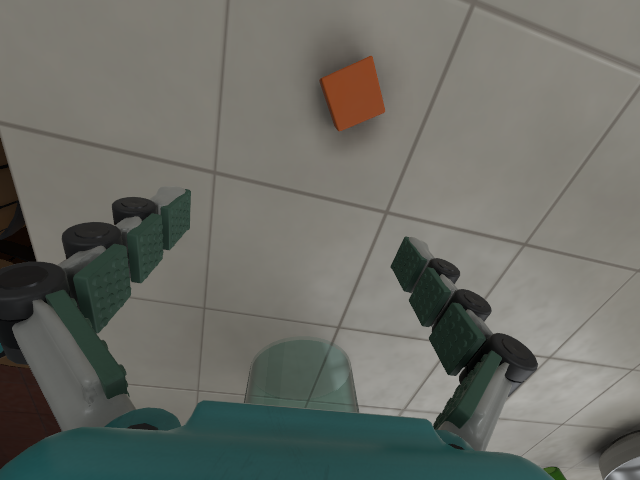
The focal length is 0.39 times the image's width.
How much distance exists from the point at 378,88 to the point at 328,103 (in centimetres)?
4.9

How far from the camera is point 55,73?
260 mm

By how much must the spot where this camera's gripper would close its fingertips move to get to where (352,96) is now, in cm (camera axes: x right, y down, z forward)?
(4.1, -13.2, 10.5)

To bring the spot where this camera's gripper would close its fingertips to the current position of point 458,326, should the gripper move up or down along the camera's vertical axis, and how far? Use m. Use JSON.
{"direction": "down", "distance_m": 0.037}

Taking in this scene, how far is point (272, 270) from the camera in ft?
1.279

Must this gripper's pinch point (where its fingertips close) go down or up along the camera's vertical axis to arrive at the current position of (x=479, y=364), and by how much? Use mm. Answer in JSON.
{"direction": "down", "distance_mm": 46}

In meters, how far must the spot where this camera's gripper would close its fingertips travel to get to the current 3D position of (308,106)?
0.195

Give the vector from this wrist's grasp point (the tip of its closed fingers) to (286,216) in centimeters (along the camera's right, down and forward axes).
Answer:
(-3.3, -2.6, 19.9)

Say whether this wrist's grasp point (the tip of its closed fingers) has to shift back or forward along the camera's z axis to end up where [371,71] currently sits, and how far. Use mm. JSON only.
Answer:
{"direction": "forward", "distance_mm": 96}

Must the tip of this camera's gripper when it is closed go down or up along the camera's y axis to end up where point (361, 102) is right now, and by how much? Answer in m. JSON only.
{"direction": "up", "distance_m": 0.127}

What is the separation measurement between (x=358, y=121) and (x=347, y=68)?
1.82 inches

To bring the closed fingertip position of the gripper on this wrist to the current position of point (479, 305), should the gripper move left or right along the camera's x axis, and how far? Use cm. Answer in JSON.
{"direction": "right", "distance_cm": 7.5}

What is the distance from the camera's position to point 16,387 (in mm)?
1837

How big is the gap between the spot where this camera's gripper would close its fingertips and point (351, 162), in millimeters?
197

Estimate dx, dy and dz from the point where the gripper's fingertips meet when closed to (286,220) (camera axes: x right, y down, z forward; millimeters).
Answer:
(-33, -21, 202)

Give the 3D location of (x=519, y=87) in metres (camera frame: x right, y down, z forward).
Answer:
(0.216, -0.165, 0.290)

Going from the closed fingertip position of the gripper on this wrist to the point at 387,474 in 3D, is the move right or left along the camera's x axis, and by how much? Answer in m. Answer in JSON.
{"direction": "right", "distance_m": 0.020}

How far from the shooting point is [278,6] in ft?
0.803

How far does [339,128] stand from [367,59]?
0.203 ft

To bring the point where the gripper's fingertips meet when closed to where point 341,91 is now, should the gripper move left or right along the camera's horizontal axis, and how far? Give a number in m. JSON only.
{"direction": "right", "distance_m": 0.031}
